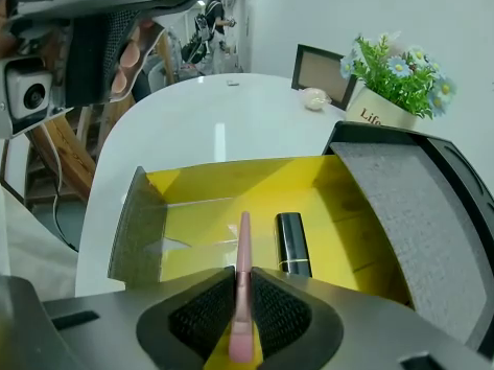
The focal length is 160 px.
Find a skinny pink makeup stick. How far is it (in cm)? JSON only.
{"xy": [243, 236], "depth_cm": 12.3}
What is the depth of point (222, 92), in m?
0.332
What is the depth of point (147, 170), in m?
0.181
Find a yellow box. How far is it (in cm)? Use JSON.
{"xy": [215, 183], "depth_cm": 13.4}
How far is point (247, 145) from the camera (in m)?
0.209
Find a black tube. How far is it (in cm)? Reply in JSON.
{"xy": [292, 240], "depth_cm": 10.6}
